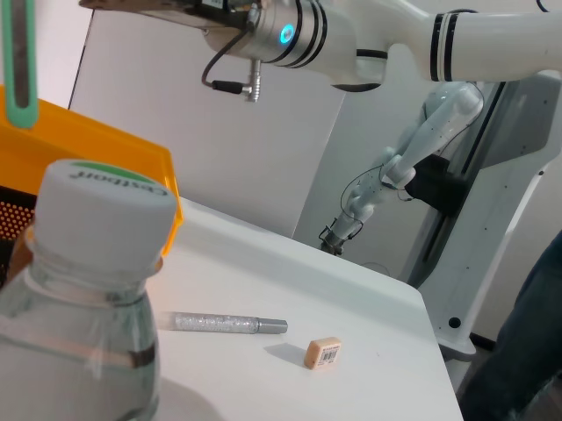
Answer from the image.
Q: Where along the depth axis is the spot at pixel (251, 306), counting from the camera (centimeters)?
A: Approx. 53 cm.
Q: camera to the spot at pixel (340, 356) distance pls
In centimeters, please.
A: Approx. 49 cm.
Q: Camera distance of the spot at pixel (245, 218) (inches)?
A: Approx. 34 in.
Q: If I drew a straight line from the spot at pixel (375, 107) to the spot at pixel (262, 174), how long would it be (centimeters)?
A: Approx. 154 cm.
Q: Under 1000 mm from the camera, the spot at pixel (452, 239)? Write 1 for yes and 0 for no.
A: 0
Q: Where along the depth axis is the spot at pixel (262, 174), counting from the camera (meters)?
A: Approx. 0.85 m.
